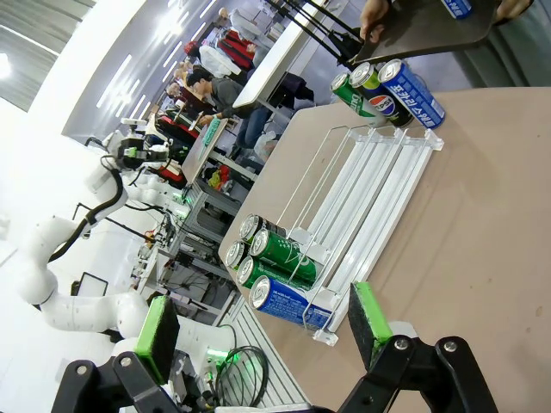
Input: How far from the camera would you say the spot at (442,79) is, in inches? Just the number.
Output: 68.0
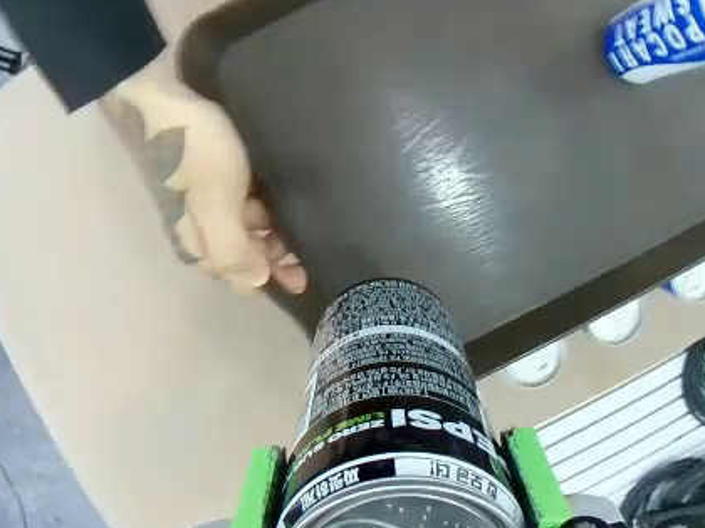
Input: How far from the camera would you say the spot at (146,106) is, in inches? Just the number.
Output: 12.3
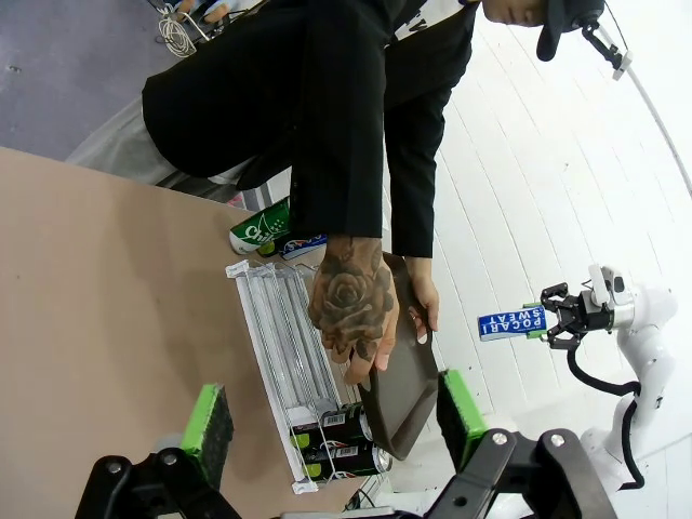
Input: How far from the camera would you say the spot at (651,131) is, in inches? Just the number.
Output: 66.6
